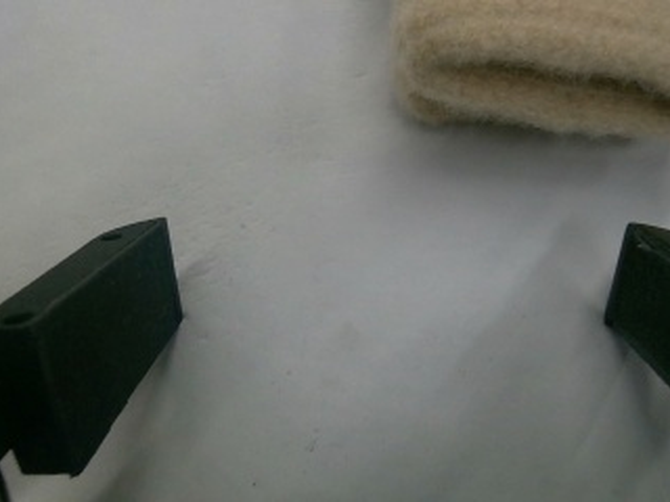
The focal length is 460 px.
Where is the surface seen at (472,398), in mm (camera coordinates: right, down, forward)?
(28, 30, 91)

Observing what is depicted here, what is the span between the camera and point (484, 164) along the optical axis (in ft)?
0.375

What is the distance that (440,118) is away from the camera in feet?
0.382

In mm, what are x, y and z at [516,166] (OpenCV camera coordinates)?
(47, -22, 114)

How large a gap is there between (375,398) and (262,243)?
43mm

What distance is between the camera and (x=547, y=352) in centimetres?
9.4

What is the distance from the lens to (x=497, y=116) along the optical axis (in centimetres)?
10.4

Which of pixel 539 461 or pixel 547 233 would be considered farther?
pixel 547 233

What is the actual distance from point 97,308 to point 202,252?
0.128ft

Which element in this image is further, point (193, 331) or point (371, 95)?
point (371, 95)

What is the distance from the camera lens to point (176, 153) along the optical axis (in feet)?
0.385

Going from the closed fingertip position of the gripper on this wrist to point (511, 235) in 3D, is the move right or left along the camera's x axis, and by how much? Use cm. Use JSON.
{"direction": "right", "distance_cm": 2.5}

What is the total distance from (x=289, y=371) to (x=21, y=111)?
100 mm

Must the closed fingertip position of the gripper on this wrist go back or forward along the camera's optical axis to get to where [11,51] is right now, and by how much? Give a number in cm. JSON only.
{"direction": "forward", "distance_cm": 2.2}

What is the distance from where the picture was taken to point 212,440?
8.9 centimetres

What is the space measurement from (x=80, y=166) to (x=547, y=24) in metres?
0.111

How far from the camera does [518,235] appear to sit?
106 mm

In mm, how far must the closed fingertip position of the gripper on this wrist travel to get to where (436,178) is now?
22

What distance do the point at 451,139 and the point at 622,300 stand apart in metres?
0.058

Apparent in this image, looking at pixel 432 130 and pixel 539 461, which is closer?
pixel 539 461

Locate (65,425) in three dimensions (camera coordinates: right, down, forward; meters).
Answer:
(-0.036, 0.023, 0.062)

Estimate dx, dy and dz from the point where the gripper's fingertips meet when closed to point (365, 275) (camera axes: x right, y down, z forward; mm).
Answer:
(-10, 3, -8)

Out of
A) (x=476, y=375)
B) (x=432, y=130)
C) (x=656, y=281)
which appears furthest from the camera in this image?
(x=432, y=130)

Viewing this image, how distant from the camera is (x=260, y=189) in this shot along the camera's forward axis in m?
0.113

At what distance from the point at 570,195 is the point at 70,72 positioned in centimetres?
13.8

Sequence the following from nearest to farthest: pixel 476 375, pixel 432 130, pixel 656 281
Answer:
pixel 656 281 → pixel 476 375 → pixel 432 130

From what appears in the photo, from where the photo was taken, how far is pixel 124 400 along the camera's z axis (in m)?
0.074
